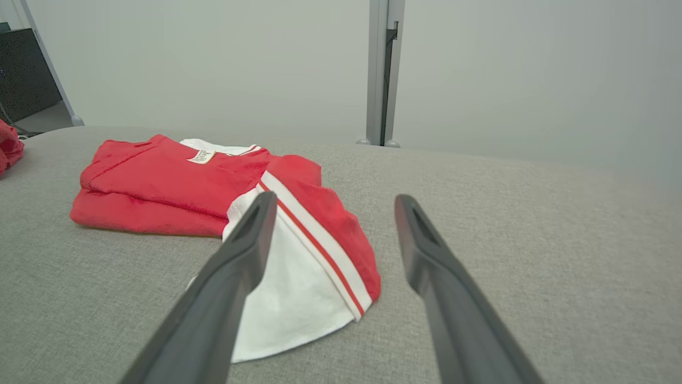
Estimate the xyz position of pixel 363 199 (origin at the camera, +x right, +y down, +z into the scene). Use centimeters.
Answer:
(2.3, 0.7, 30.8)

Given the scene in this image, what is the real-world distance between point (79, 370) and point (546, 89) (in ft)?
2.504

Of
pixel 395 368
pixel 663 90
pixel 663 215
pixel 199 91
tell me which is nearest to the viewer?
pixel 395 368

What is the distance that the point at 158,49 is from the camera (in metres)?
0.751

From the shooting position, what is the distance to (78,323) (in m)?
0.199

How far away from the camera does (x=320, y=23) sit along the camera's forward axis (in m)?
0.627

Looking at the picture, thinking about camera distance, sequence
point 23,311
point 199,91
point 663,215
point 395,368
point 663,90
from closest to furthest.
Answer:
point 395,368, point 23,311, point 663,215, point 663,90, point 199,91

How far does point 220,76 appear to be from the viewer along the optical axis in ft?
2.439

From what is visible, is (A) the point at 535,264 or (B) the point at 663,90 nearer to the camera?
(A) the point at 535,264

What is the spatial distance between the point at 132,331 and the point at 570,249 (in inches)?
13.29

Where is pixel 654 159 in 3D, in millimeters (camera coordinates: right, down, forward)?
(639, -66, 586)

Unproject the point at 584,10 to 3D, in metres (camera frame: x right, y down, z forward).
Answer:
(0.430, -0.319, 0.503)

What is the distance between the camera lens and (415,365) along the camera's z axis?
0.176 m

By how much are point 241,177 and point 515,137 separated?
23.53 inches

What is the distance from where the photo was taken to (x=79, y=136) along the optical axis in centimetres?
50.9

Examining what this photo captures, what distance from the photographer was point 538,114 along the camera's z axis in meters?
0.610

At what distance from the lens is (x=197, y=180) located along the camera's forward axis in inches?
11.95

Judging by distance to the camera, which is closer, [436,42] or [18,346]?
[18,346]

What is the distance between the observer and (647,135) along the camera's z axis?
56.9cm

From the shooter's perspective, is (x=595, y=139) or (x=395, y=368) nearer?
(x=395, y=368)

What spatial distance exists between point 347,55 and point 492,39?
0.289 metres

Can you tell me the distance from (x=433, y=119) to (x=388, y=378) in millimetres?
601

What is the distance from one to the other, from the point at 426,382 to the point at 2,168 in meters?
0.558
